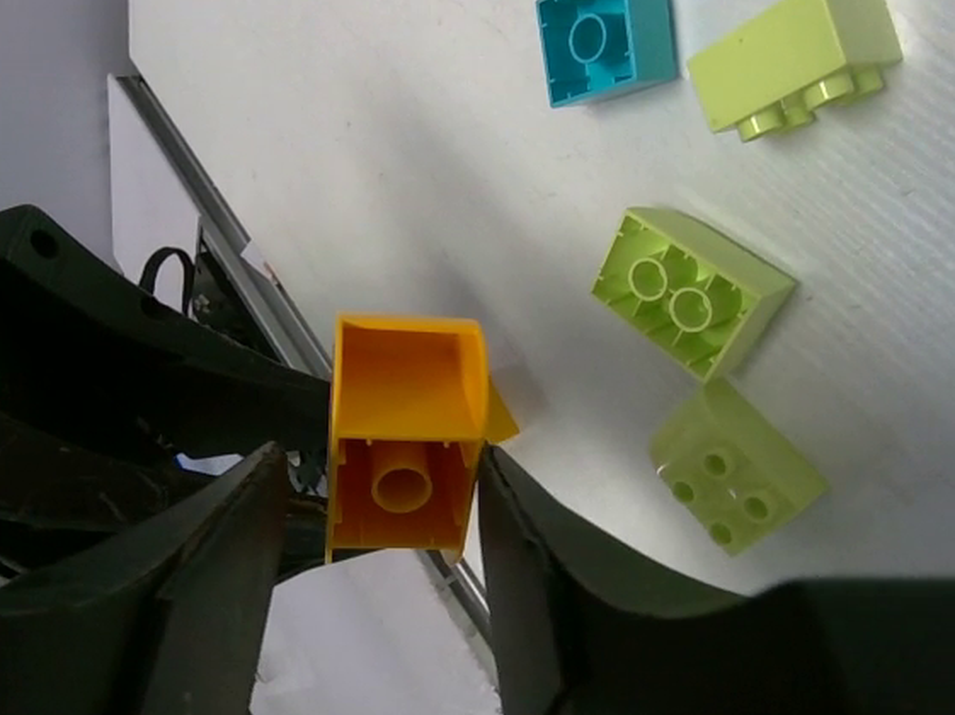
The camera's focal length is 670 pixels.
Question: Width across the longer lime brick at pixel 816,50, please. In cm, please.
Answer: 2.3 cm

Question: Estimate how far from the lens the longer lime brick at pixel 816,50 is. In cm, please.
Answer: 13.9 cm

